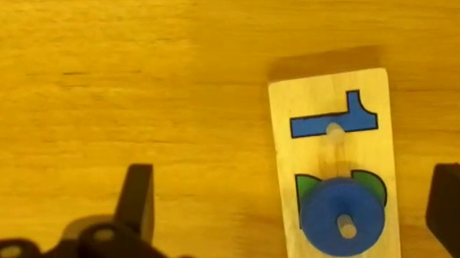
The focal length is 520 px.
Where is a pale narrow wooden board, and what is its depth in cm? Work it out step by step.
Position in the image: (313, 158)
Edges: (280, 187), (395, 177)
Size in pixels = √((395 - 280)² + (187 - 177)²) = 115 px
True size ≈ 5.5 cm
Distance = focal length × true size / size in pixels = 520 × 5.5 / 115 = 24.9 cm
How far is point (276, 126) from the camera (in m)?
0.251
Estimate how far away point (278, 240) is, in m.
0.266
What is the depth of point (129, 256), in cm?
10.6
